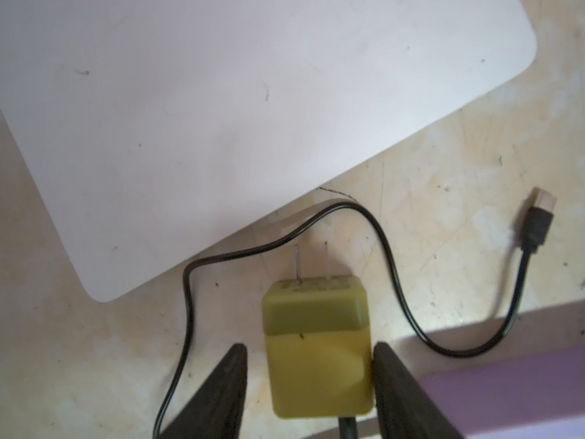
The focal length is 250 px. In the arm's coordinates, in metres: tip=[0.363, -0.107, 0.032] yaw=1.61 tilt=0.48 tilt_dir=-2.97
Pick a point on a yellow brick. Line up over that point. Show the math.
Yellow brick: at (317, 341)
Where the gripper would land: (306, 356)
Gap right in the image ≈ 0.004 m
Gap up in the image ≈ 0.008 m
Image right, in the arm's axes = (cos(yaw), sin(yaw)) = (cos(1.61), sin(1.61)) = (-0.039, 0.999)
Image up, in the arm's axes = (-sin(yaw), cos(yaw)) = (-0.999, -0.039)
Move = gap right × image right + gap up × image up = 0.004 × (-0.039, 0.999) + 0.008 × (-0.999, -0.039) = (-0.008, 0.004) m
Goal = tip + move = (0.363, -0.107) + (-0.008, 0.004) = (0.355, -0.103) m
Length of the move = √((-0.008)² + 0.004²) = 0.009 m
Already lined up (within 0.02 m)? 0.009 < 0.02, so yes
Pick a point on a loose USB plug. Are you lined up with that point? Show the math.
Loose USB plug: at (539, 216)
Where the gripper would land: (306, 356)
Gap right in the image ≈ 0.099 m
Gap up in the image ≈ 0.049 m
Image right, in the arm's axes = (cos(yaw), sin(yaw)) = (cos(1.61), sin(1.61)) = (-0.039, 0.999)
Image up, in the arm's axes = (-sin(yaw), cos(yaw)) = (-0.999, -0.039)
Move = gap right × image right + gap up × image up = 0.099 × (-0.039, 0.999) + 0.049 × (-0.999, -0.039) = (-0.053, 0.097) m
Goal = tip + move = (0.363, -0.107) + (-0.053, 0.097) = (0.310, -0.010) m
Length of the move = √((-0.053)² + 0.097²) = 0.111 m
Lined up (within 0.02 m)? 0.111 ≥ 0.02, so no
